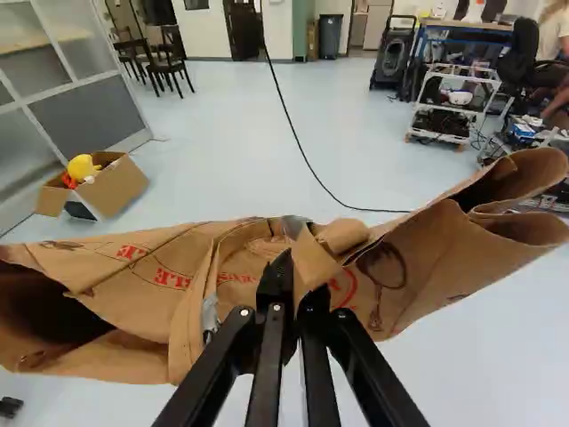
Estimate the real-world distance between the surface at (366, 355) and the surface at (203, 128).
3.00 meters
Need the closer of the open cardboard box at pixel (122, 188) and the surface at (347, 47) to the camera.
the open cardboard box at pixel (122, 188)
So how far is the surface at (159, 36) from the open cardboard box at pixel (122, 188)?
3.41 meters
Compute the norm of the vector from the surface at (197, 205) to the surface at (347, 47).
6.72 meters
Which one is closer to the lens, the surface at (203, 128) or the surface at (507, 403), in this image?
the surface at (507, 403)
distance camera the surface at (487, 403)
0.72 meters
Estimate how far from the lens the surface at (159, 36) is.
3.34 meters
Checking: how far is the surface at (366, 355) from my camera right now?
0.10 meters
